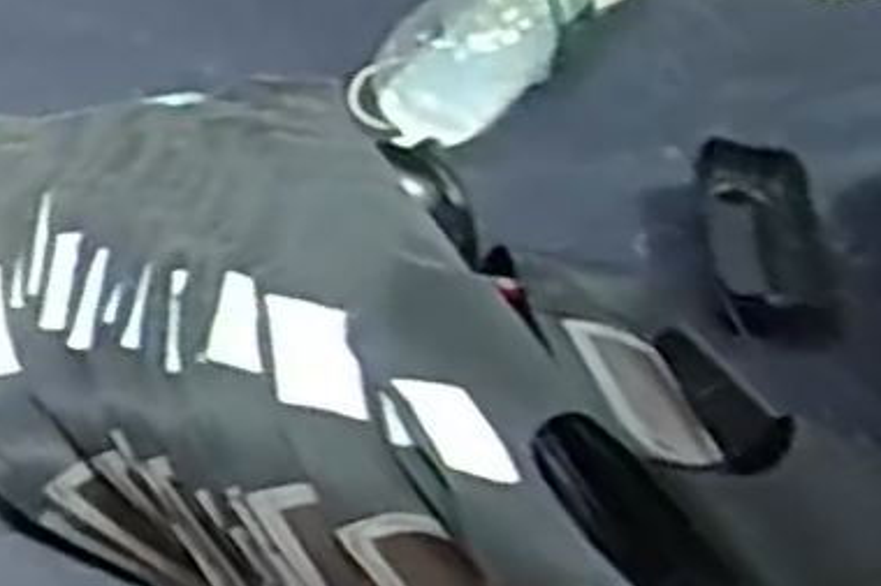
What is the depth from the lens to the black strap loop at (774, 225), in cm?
70.5
